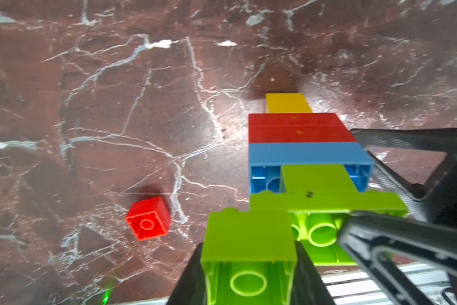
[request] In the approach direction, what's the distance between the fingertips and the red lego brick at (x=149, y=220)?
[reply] Projected onto the approach axis, the distance from the fingertips to the red lego brick at (x=149, y=220) comes to 11 cm.
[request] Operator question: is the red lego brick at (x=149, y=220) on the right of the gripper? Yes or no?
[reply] No.
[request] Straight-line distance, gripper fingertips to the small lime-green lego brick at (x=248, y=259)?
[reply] The small lime-green lego brick at (x=248, y=259) lies roughly 2 cm from the fingertips.
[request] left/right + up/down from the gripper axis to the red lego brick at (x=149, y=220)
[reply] In the tool frame, pointing the fingers straight at the red lego brick at (x=149, y=220) calls for a shift of 10 cm left and 10 cm down.
